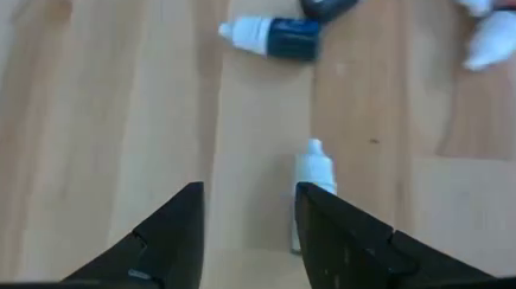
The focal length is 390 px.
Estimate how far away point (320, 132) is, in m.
0.176
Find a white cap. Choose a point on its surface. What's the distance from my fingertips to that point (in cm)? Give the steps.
Where the fingertips would meet: at (257, 204), depth ≈ 10.9 cm
White cap: at (505, 29), depth ≈ 15.9 cm
Forward = object depth - fingertip depth = 15.9 - 10.9 = 5.0 cm
Right of the fingertips ≈ 10.9 cm
Down from the fingertips ≈ -6.4 cm
Distance = √(forward² + right² + down²) = √(5.0² + 10.9² + (-6.4)²) = 13.6 cm
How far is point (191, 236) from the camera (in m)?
0.080
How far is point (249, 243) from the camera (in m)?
0.168
